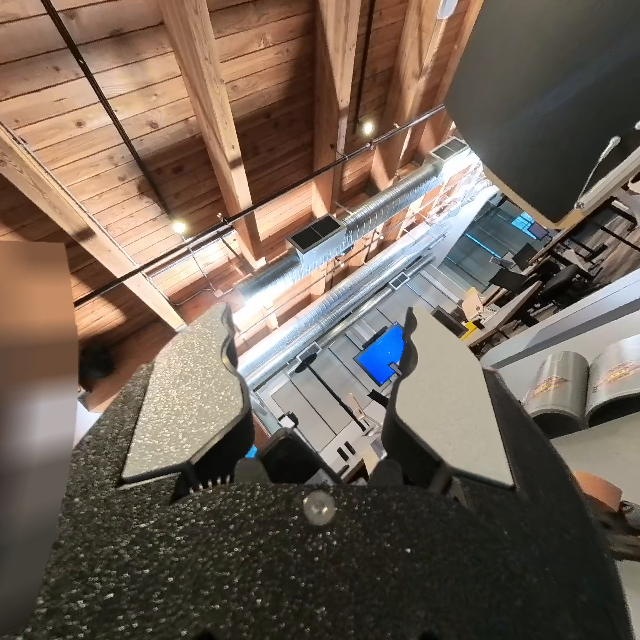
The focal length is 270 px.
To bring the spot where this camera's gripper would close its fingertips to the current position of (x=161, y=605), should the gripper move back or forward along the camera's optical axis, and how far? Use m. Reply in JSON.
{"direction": "back", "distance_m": 0.106}

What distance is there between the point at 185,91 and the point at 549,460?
110.91 inches

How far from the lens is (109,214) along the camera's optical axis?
223.2cm

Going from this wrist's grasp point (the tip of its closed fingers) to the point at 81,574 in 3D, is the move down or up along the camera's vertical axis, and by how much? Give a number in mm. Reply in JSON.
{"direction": "down", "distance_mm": 50}

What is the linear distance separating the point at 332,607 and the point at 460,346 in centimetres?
8.4

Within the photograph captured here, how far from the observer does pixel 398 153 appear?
3.80m

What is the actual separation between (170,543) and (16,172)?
7.572ft

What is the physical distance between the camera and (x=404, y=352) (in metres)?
0.10

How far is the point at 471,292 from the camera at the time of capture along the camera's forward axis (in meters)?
4.02

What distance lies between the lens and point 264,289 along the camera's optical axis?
310.0cm

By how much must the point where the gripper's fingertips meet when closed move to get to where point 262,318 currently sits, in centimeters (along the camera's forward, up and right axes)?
(465.3, 2.5, -103.3)

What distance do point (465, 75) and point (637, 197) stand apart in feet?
12.47

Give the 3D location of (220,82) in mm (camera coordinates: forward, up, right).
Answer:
(1772, 1569, -659)

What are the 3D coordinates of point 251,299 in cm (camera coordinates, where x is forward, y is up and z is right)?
(306.6, 23.8, -78.2)

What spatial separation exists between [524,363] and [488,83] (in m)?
0.58

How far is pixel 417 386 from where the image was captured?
81 millimetres

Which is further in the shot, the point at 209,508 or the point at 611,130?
the point at 611,130

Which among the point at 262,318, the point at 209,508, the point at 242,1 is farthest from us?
the point at 262,318

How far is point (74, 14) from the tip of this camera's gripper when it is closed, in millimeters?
2465

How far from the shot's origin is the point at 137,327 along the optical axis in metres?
3.30

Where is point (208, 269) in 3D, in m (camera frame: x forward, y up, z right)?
(3.446, 0.648, -1.435)

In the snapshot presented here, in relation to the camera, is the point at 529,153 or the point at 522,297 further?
the point at 522,297

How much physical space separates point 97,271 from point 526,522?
3224mm

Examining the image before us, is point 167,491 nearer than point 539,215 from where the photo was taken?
Yes

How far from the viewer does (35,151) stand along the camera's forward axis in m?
1.69

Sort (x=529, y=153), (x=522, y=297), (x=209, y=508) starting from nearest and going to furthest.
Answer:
(x=209, y=508) → (x=529, y=153) → (x=522, y=297)

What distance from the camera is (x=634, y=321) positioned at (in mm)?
378
